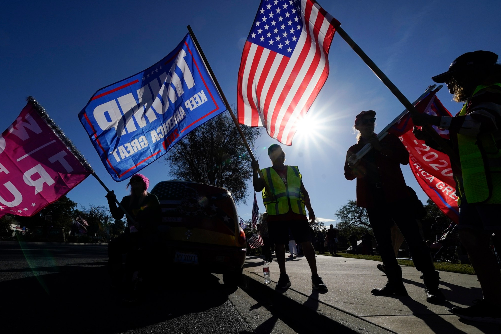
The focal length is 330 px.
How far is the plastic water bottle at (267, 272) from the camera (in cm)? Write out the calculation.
Endpoints: (264, 261), (267, 284)
Actual size ≈ 31.6 cm
Size in the image = √((267 - 264)² + (284 - 261)²) = 23 px
Depth = focal length × actual size / size in the image = 330 × 31.6 / 23 = 453.4 cm
